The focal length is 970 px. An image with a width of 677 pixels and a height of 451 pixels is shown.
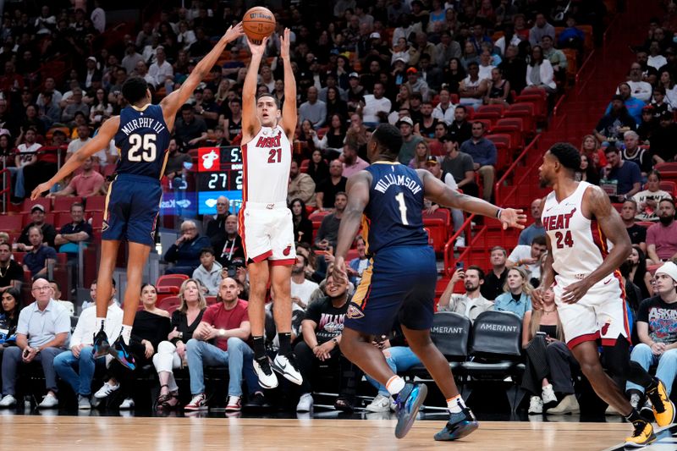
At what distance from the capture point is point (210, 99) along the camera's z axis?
1884 centimetres

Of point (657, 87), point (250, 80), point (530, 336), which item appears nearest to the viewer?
point (250, 80)

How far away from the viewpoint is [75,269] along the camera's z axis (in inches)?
524

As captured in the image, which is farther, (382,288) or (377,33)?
(377,33)

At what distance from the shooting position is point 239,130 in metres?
17.7

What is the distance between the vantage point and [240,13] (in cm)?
2217

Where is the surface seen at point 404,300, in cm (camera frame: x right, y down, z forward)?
(46, 53, 687)

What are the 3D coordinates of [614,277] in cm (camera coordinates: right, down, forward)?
(203, 39, 713)

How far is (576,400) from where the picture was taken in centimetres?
1012

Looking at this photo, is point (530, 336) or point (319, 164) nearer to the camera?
point (530, 336)

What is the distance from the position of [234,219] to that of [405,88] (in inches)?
187

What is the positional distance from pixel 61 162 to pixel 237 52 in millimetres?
5713

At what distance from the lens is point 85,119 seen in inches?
747

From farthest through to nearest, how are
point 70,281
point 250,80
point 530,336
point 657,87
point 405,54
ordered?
point 405,54, point 657,87, point 70,281, point 530,336, point 250,80

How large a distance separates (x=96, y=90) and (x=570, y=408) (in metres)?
14.4

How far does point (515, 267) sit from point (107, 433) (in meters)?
5.32

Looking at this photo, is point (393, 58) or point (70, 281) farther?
point (393, 58)

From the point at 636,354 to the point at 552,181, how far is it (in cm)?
312

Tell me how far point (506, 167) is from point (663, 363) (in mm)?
7129

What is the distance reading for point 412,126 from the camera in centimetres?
1592

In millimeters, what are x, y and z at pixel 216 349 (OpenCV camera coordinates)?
(-1375, 1389, 10898)

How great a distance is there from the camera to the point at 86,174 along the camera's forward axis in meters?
16.6

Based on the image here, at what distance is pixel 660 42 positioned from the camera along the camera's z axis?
654 inches
